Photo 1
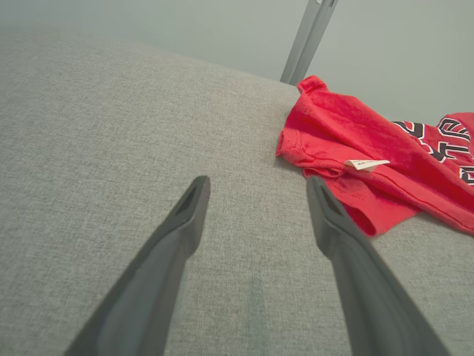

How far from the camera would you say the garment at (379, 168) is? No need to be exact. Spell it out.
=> twenty-two centimetres
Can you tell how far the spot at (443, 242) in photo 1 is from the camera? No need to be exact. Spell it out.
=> twenty-one centimetres
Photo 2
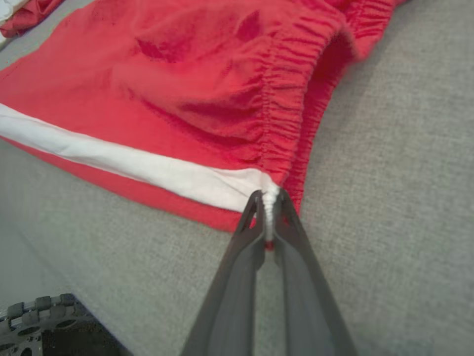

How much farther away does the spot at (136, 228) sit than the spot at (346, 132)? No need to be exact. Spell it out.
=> three centimetres
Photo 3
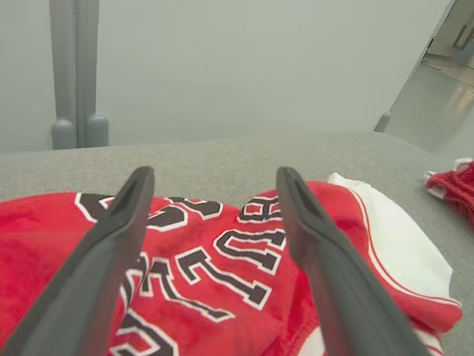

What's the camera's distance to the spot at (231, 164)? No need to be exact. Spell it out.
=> thirty-four centimetres
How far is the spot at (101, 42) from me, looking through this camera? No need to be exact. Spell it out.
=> fifty centimetres
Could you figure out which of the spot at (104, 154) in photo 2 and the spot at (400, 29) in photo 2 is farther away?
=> the spot at (104, 154) in photo 2
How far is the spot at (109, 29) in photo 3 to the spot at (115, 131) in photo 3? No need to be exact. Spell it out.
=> twenty centimetres
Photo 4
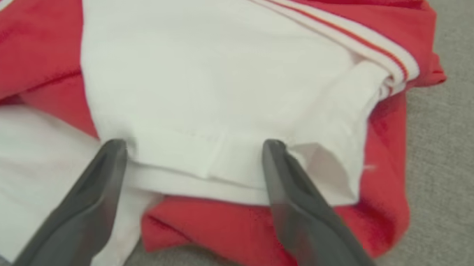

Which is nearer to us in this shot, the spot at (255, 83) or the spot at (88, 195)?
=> the spot at (88, 195)
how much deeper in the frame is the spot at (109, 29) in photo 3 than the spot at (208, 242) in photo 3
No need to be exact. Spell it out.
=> thirty centimetres
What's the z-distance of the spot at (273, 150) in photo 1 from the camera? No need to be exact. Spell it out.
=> twenty-four centimetres
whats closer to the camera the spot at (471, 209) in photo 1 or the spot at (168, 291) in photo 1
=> the spot at (168, 291) in photo 1
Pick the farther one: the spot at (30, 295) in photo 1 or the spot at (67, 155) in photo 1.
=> the spot at (67, 155) in photo 1
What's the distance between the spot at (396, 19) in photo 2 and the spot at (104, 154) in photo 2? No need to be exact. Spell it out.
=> nineteen centimetres
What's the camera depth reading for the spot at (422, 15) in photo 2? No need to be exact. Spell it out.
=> twelve centimetres
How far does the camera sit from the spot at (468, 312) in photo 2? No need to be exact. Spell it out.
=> seven centimetres
